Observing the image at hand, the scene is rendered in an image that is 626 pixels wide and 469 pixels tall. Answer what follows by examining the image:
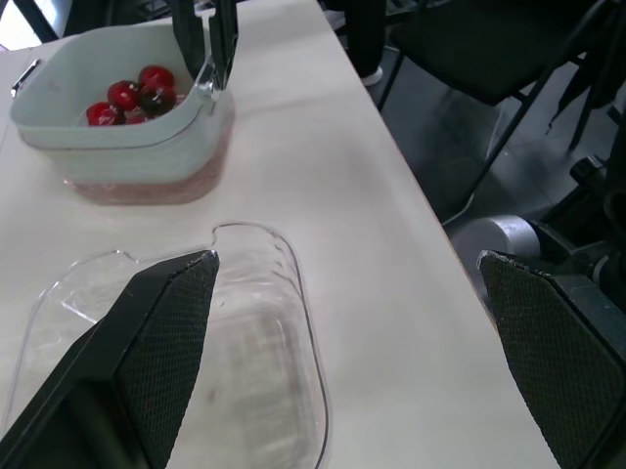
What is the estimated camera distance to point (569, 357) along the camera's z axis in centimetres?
6.7

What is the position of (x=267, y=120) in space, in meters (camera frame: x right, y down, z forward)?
(-0.050, -0.115, 0.395)

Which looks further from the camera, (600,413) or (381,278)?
(381,278)

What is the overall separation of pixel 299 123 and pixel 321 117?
2.3cm

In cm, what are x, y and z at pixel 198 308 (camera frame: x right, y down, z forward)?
(-2.6, 1.7, 8.6)

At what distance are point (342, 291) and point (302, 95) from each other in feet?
0.783

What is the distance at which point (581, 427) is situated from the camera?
64mm

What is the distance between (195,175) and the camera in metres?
0.320

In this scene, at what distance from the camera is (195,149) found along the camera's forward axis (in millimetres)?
300

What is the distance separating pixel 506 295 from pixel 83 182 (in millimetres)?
329

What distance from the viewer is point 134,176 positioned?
30.0 cm

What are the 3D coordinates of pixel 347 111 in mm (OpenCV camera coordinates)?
(33, -125, 397)

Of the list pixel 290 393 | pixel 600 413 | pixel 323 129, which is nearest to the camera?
pixel 600 413

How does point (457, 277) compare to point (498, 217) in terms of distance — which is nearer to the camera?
point (457, 277)

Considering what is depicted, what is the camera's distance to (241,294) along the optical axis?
0.283 metres

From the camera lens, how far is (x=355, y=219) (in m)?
0.317

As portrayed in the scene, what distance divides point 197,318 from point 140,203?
28.8 cm

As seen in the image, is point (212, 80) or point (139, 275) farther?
point (212, 80)

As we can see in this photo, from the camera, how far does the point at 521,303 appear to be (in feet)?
0.273

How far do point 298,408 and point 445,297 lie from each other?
0.411 feet

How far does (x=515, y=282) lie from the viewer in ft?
0.281

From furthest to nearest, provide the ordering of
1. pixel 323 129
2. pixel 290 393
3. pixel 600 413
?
1. pixel 323 129
2. pixel 290 393
3. pixel 600 413

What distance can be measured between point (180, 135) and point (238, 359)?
164 mm
